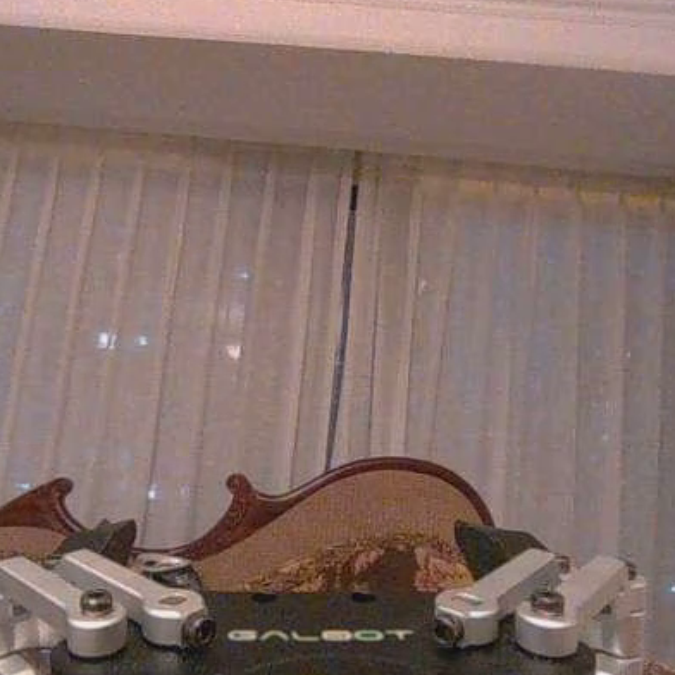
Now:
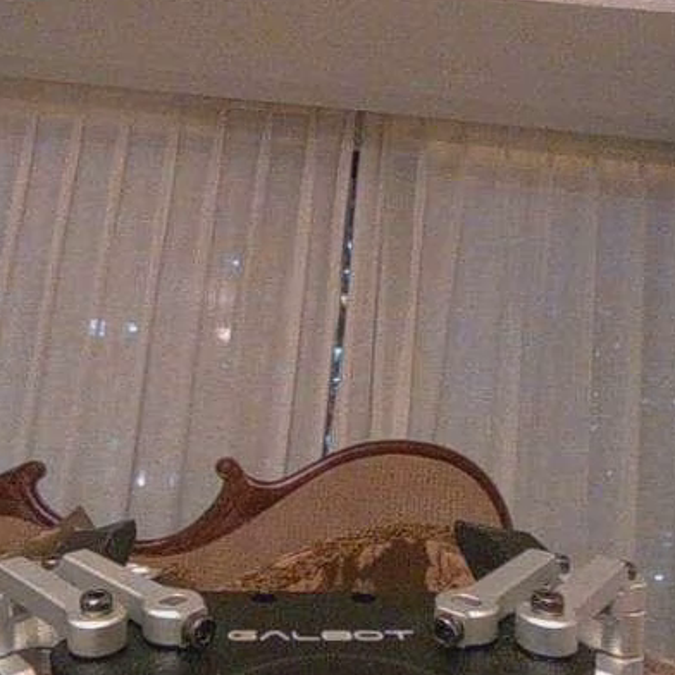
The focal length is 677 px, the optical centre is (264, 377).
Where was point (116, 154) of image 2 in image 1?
[132, 192]
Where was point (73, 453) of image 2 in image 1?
[95, 470]
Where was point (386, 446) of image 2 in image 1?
[384, 463]
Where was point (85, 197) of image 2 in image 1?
[104, 232]
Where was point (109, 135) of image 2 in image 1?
[125, 174]
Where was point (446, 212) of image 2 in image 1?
[439, 243]
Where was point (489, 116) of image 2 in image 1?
[477, 155]
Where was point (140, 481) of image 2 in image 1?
[156, 494]
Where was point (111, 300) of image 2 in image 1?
[128, 327]
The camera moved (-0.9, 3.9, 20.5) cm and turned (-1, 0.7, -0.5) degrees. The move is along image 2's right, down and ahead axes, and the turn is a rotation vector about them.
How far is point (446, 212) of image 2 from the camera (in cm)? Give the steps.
Same point in image 1: (439, 243)
Lens distortion: small
With the camera's turn undone = (439, 243) rotated by (1, -0.7, 0.5) degrees = (432, 233)
Parallax in y = 233 - 212 = 21 px
Pixels from centre = 233 - 377 = -144 px
Depth = (focal length · move down - pixels from centre · move ahead) / parallax = (677 · 3.9 - (-144) · 20.5) / 21 = (2640.3 - (-2952)) / 21 = 5592.3 / 21 = 266.3 cm
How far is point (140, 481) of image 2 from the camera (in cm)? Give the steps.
Same point in image 1: (156, 494)
Lens distortion: small
With the camera's turn undone = (156, 494) rotated by (1, -0.7, 0.5) degrees = (147, 481)
Parallax in x = 147 - 140 = 7 px, too small to triangulate
Depth by eye ≈ 253.5 cm
